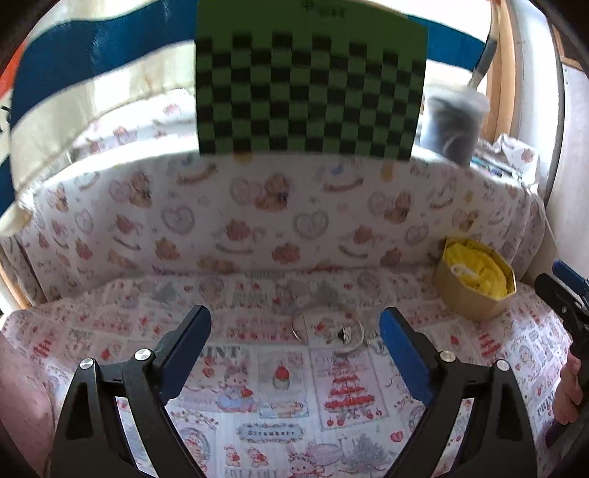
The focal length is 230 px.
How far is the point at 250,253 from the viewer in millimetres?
234

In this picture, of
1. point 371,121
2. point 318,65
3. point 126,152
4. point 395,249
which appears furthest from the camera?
point 395,249

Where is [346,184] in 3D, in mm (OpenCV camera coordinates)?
(49, -57, 200)

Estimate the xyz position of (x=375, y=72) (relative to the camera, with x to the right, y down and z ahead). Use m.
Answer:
(0.059, -0.124, 0.119)

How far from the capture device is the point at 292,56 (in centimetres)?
11.0

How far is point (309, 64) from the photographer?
115 millimetres

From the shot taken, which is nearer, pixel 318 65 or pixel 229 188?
pixel 318 65

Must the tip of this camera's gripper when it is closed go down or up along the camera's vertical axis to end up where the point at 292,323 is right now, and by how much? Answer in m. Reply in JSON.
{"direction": "down", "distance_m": 0.037}

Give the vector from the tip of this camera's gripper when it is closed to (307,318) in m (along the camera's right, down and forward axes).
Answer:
(0.014, 0.034, 0.074)

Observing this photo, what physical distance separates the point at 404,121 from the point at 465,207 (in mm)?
163

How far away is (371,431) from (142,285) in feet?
0.888

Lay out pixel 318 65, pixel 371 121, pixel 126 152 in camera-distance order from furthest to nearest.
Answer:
1. pixel 126 152
2. pixel 371 121
3. pixel 318 65

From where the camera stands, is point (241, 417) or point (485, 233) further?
point (485, 233)

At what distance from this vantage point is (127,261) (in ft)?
0.728

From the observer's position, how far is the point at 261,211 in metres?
0.207

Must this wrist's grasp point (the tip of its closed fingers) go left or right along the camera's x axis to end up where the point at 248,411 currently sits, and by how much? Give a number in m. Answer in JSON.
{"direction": "left", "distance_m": 0.032}

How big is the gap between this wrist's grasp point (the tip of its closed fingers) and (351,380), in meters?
0.090

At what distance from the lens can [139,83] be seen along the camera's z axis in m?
0.124

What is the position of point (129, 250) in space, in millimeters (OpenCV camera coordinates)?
(-189, 5, 213)

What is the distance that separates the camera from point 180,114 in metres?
0.229

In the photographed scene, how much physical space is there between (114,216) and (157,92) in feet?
0.442

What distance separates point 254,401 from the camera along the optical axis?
0.135m

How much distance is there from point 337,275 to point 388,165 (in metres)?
0.133

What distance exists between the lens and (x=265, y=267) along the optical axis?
249 mm

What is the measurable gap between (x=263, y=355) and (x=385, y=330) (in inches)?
4.33

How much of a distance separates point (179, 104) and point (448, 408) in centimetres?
35.5

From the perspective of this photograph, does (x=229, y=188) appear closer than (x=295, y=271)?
Yes
